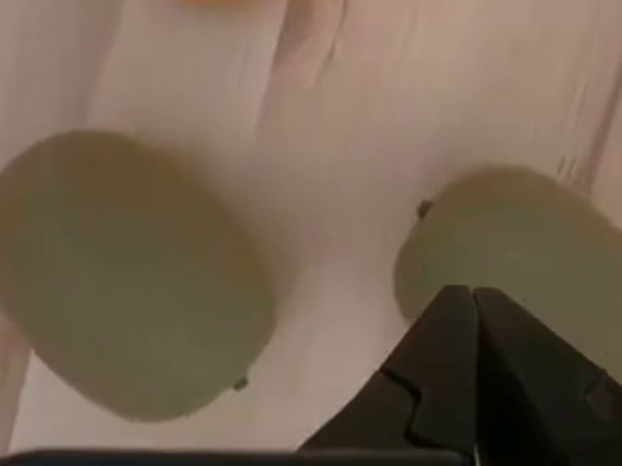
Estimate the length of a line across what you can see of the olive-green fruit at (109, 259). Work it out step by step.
Actual size ≈ 6.8 cm
Opposite edges: (12, 162), (234, 384)
Size in pixels = √((234 - 12)² + (384 - 162)²) = 314 px
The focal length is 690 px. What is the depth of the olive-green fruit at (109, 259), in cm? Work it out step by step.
Distance = focal length · actual size / size in pixels = 690 · 6.8 / 314 = 14.9 cm
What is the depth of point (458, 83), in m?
0.184
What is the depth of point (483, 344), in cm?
8.5
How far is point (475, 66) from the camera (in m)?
0.184
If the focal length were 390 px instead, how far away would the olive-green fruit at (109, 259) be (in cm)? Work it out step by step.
Distance = focal length · actual size / size in pixels = 390 · 6.8 / 314 = 8.4 cm
